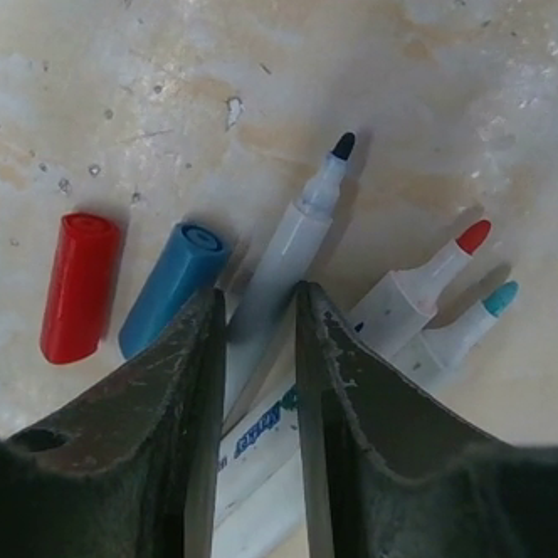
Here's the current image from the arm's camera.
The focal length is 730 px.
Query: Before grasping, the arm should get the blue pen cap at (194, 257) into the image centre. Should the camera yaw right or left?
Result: Left.
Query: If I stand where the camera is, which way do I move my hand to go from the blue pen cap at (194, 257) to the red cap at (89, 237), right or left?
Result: Left.
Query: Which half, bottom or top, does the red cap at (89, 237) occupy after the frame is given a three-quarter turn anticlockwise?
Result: Top.
